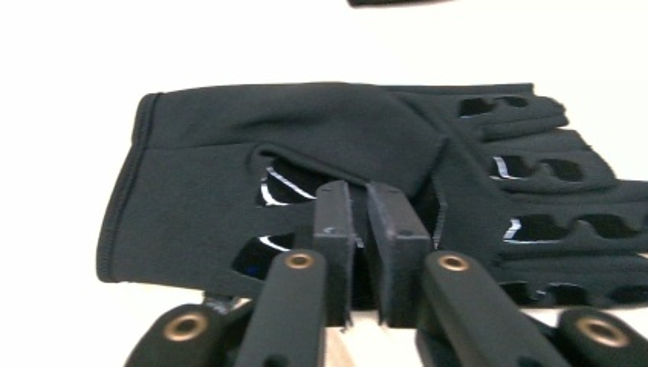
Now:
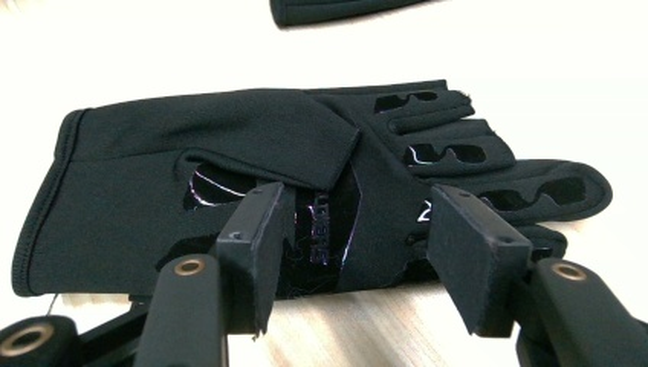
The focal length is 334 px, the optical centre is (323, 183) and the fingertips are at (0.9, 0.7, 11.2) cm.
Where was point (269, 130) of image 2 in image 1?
[347, 128]
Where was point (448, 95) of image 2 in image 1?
[538, 102]
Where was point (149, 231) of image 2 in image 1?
[222, 226]
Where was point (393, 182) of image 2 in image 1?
[479, 196]
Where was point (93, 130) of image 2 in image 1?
[168, 116]
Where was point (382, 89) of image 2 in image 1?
[466, 90]
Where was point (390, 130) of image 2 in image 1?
[475, 137]
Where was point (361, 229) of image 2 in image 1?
[442, 242]
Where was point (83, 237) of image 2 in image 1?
[159, 228]
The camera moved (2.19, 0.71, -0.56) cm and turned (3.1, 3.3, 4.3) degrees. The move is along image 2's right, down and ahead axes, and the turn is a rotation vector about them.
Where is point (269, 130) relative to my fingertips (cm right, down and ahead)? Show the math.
Same point in image 1: (347, 128)
Lens distortion: small
Corrected for the turn = (347, 128) rotated by (-3.1, -3.3, -4.3) degrees = (324, 146)
Shift in x = 324 - 269 = 55 px
Pixels from centre = 324 - 323 = 1 px
Depth = (focal length · move right - pixels from centre · move ahead) / shift = (334 · 2.19 - 1 · (-0.56)) / 55 = (731.46 - (-0.56)) / 55 = 732.02 / 55 = 13.3 cm
Right of the camera = (x - centre x) · depth / focal length = (269 - 323) · 13.3 / 334 = -2.2 cm
Down from the camera = (y - centre y) · depth / focal length = (130 - 183) · 13.3 / 334 = -2.1 cm
Offset = (right, down, depth) - fingertips = (-2.2, -2.1, 13.3) - (0.9, 0.7, 11.2) = (-3.1, -2.8, 2.1) cm
Would closing now pinch that exact spot? no
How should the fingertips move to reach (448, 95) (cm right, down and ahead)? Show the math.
Same point in image 1: (538, 102)
Lens distortion: small
Corrected for the turn = (538, 102) rotated by (-3.1, -3.3, -4.3) degrees = (504, 109)
Shift in x = 504 - 448 = 56 px
Pixels from centre = 504 - 323 = 181 px
Depth = (focal length · move right - pixels from centre · move ahead) / shift = (334 · 2.19 - 181 · (-0.56)) / 56 = (731.46 - (-101.36)) / 56 = 832.82 / 56 = 14.9 cm
Right of the camera = (x - centre x) · depth / focal length = (448 - 323) · 14.9 / 334 = 5.6 cm
Down from the camera = (y - centre y) · depth / focal length = (95 - 183) · 14.9 / 334 = -3.9 cm
Offset = (right, down, depth) - fingertips = (5.6, -3.9, 14.9) - (0.9, 0.7, 11.2) = (4.7, -4.6, 3.7) cm
Would closing now pinch that exact spot? no
